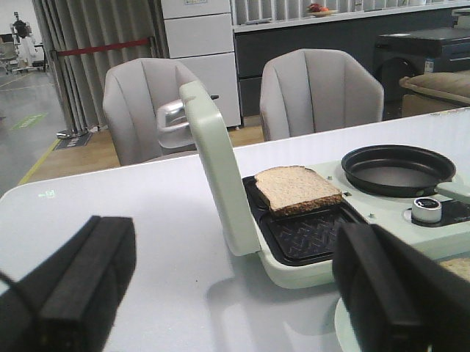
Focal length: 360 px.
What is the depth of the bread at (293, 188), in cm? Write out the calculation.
Physical span ≈ 10.5 cm
Edges: (261, 195), (328, 182)
Apparent span = √((328 - 261)² + (195 - 182)²) = 68 px
Depth = focal length × physical span / apparent span = 360 × 10.5 / 68 = 55.6 cm
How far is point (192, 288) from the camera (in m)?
0.471
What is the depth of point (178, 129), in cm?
37.8
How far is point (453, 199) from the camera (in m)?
0.493
